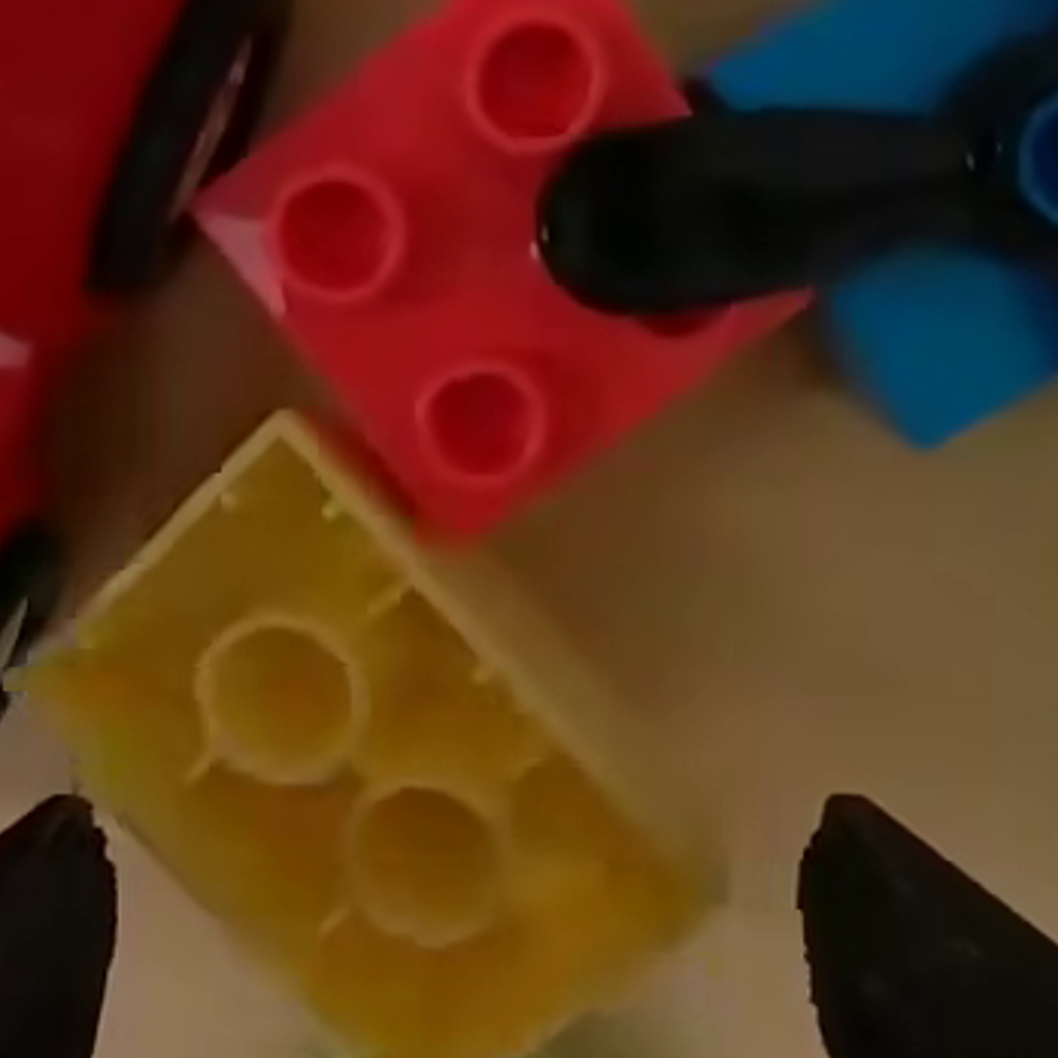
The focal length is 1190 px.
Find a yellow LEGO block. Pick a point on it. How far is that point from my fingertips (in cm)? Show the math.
Where the fingertips would meet: pixel (447, 865), depth ≈ 9.5 cm
Yellow LEGO block: pixel (459, 741), depth ≈ 8.4 cm
Ahead = object depth - fingertip depth = 8.4 - 9.5 = -1.1 cm
Right of the fingertips ≈ 0.1 cm
Down from the fingertips ≈ -1.3 cm
Total distance = √(ahead² + right² + down²) = √((-1.1)² + 0.1² + (-1.3)²) = 1.7 cm
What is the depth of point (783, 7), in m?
0.099
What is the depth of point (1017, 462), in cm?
10.9
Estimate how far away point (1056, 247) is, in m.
0.083
